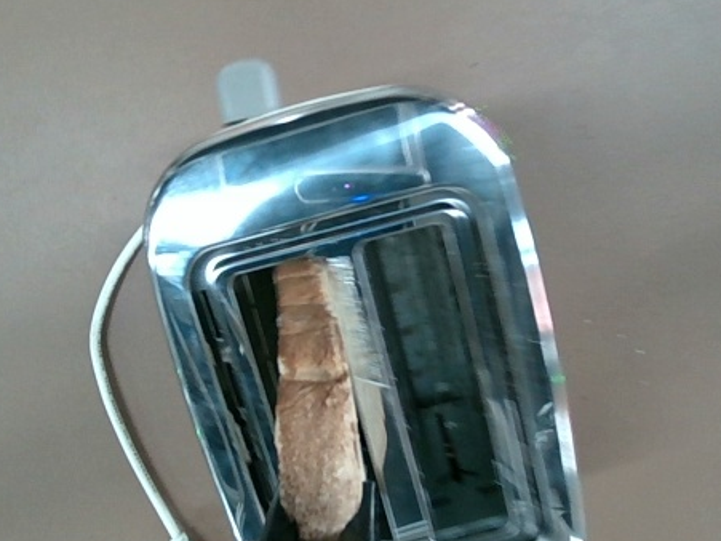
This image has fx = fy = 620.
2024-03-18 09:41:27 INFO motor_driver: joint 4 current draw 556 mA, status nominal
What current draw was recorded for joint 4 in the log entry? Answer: 556 mA
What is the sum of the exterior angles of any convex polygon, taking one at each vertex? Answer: The exterior angles of any convex polygon sum to 360 degrees.
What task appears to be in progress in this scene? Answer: A gripper appears to be placing a slice of bread into a toaster or removing one from it.
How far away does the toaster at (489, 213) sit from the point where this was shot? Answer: roughly 0.237 m
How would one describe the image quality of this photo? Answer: The image is somewhat soft and grainy, with bright reflections on the shiny metal.
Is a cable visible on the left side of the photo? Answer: Yes, it is.
